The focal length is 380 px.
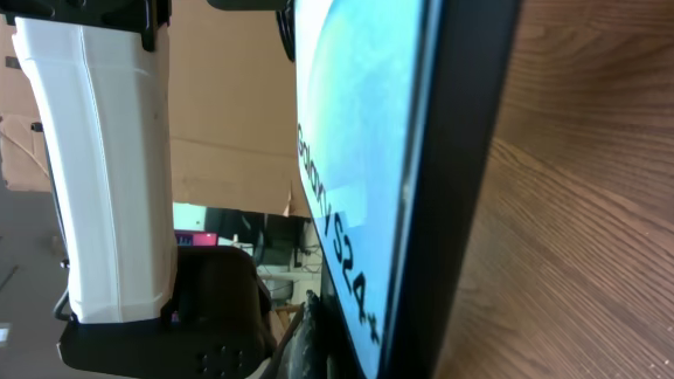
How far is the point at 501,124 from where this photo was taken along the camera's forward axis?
0.425 metres

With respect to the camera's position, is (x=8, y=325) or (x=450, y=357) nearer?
(x=450, y=357)

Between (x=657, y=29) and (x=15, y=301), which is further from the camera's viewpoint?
(x=15, y=301)

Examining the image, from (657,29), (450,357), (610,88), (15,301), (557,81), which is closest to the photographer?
(657,29)

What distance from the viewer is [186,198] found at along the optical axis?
95.6 centimetres

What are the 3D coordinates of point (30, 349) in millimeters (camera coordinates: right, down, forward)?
(-2862, 1492, 3613)

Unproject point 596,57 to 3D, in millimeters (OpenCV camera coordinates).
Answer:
(229, -116, 325)

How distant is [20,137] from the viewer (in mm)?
758

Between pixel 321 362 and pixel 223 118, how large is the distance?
901mm

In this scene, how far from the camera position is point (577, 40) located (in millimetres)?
345

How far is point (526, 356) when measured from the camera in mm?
360

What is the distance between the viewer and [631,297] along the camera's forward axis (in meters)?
0.278

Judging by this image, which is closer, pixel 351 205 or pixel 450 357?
pixel 351 205

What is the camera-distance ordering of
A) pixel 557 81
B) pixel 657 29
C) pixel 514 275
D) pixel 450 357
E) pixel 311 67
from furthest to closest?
1. pixel 450 357
2. pixel 514 275
3. pixel 557 81
4. pixel 657 29
5. pixel 311 67

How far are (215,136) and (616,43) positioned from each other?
803 mm

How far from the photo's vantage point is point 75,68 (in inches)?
7.01

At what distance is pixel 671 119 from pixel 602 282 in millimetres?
133

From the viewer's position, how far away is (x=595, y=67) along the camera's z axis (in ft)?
1.067

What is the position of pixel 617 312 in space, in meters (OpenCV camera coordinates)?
(0.216, 0.095, 0.286)

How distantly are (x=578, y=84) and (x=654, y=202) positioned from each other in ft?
0.414

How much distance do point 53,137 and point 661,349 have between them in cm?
39.6

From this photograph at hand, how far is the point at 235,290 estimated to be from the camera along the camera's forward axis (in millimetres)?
287
